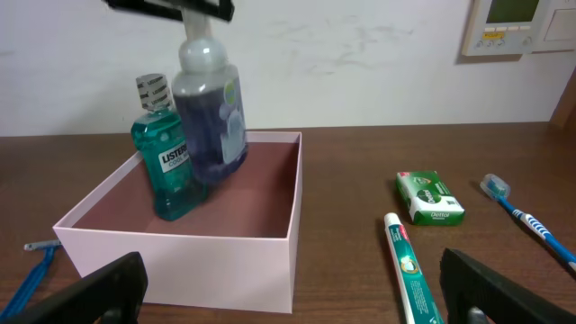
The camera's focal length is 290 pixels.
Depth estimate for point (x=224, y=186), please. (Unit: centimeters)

43.3

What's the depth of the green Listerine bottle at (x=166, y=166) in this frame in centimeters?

33.5

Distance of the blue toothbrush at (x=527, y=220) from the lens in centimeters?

33.8

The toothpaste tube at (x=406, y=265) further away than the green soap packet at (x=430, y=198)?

no

